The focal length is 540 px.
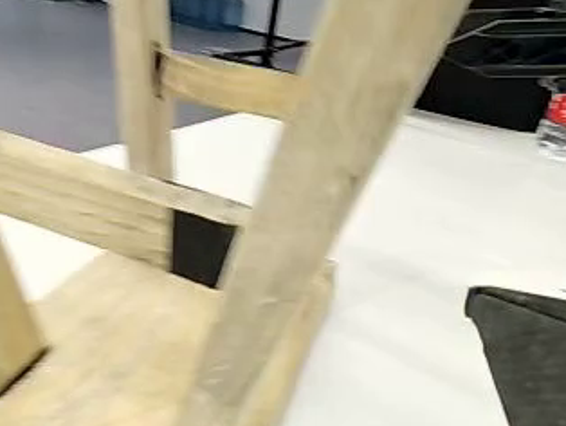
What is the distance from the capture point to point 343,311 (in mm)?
327

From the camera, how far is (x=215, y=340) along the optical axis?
137 mm

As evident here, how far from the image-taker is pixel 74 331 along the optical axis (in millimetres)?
245

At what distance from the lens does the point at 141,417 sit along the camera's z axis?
20.3 cm

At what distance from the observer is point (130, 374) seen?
22.6 cm

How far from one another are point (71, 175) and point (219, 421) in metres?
0.080

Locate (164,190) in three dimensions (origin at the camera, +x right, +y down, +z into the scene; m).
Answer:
(-0.029, -0.005, 0.134)

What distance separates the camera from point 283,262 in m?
0.119

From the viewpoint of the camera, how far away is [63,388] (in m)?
0.210

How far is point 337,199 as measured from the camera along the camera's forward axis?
0.356 feet

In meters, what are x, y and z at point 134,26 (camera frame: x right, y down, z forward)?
(-0.066, -0.081, 0.254)

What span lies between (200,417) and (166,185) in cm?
6.9

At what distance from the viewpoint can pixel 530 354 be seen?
78 millimetres

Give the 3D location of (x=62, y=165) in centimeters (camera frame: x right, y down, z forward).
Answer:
(-5.5, -1.2, 13.6)
